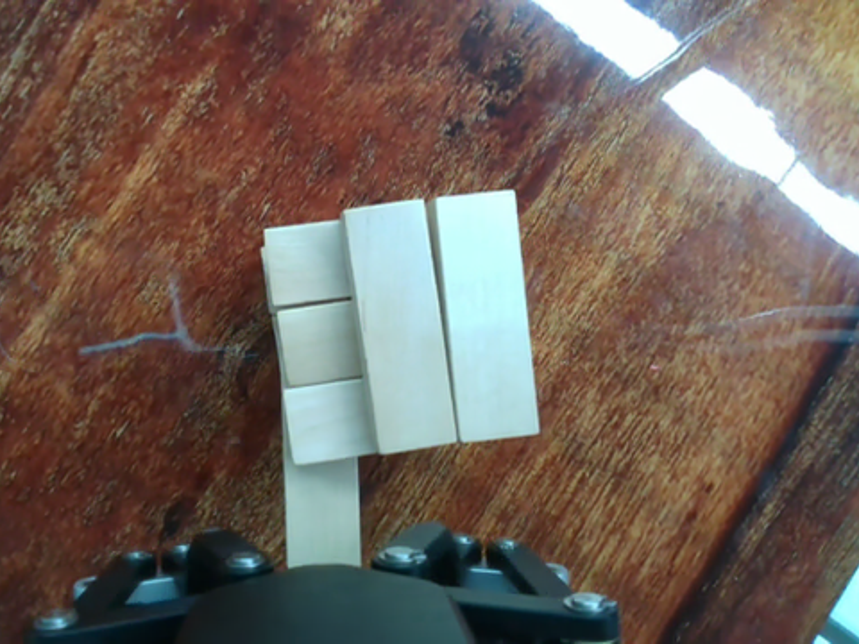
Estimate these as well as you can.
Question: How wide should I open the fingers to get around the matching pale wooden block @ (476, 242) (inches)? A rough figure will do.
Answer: 1in wide.

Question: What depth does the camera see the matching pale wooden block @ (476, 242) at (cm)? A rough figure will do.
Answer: Depth: 25cm.

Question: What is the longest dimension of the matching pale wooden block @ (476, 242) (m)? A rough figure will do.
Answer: I'd guess 0.07m.

